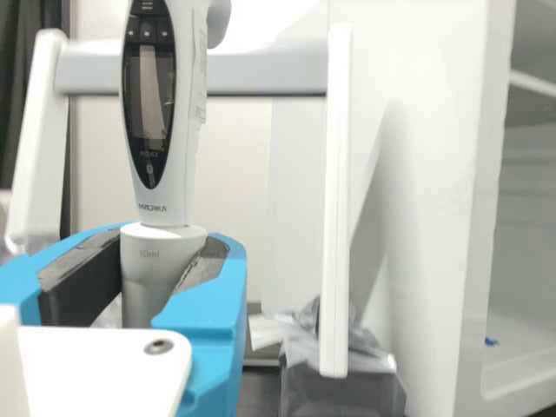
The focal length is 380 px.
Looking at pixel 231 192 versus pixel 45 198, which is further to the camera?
pixel 231 192

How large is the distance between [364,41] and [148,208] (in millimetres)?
358

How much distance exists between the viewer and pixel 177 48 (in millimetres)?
105

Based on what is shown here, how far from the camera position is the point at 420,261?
33.9 cm

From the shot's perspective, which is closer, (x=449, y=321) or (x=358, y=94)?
(x=449, y=321)

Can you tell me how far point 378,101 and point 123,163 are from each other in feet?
3.160

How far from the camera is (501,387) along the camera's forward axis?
351 mm

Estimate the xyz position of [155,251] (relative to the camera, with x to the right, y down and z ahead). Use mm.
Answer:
(-37, 13, 113)

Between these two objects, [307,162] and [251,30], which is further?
[251,30]

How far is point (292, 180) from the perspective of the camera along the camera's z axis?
21.38 inches

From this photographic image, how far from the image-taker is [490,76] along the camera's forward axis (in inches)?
11.45

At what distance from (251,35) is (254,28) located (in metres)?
0.022

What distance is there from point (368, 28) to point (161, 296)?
1.216 ft

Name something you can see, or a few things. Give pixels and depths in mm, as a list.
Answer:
- grey collar (162, 261): 114 mm
- display (149, 95): 107 mm

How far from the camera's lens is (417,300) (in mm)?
341

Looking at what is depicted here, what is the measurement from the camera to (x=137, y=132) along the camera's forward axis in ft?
0.361

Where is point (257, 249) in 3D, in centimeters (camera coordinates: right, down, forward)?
(-7.0, 12.2, 110.7)

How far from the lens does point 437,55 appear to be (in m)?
0.321
